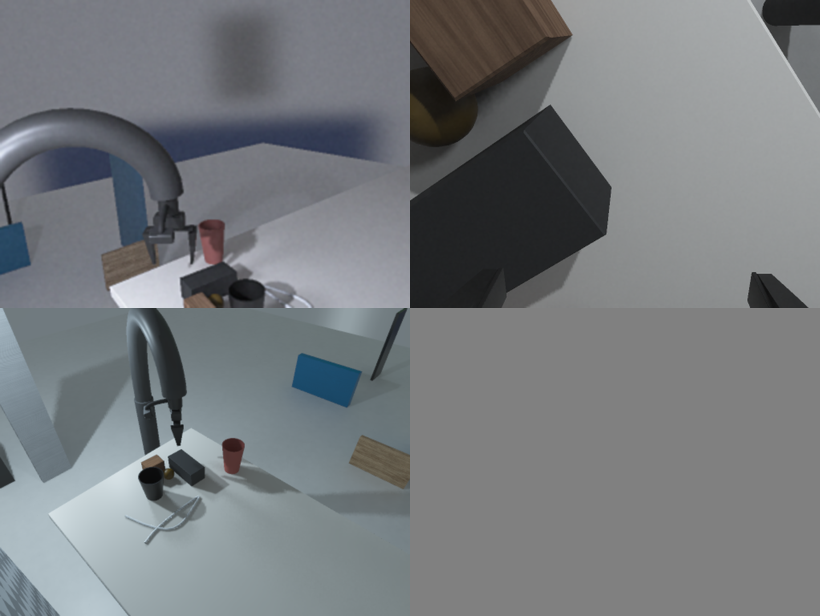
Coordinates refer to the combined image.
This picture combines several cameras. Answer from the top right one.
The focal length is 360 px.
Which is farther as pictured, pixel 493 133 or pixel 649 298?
pixel 649 298

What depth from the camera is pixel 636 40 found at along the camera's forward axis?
7.45 inches

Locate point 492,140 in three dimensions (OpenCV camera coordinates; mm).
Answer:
(-71, -8, 211)

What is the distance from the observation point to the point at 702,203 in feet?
0.72

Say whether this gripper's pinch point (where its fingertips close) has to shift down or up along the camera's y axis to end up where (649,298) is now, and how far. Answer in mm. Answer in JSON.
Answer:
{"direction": "down", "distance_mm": 54}

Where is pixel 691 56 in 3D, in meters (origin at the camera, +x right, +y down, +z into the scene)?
(0.041, -0.053, 0.191)

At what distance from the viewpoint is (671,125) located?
0.20 meters

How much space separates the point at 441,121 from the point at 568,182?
0.07 meters

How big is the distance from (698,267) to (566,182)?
0.12 m

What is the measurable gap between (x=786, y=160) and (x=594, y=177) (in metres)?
0.11

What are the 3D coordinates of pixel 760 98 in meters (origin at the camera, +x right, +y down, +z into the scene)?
(0.082, -0.031, 0.196)

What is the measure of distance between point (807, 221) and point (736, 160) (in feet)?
0.21

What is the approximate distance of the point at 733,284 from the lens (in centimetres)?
23.8

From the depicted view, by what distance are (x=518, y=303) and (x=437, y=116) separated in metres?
0.14

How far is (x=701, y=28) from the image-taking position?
0.610 ft

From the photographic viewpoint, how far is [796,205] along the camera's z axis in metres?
0.22

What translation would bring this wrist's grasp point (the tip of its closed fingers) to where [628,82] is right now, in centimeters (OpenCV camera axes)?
(0.3, -8.4, 7.4)

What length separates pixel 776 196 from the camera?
0.709 feet

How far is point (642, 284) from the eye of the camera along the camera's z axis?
0.24m

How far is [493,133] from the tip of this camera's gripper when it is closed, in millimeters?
127

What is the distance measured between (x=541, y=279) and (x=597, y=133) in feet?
0.36

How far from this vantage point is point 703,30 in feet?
0.61

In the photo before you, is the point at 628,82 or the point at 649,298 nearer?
the point at 628,82
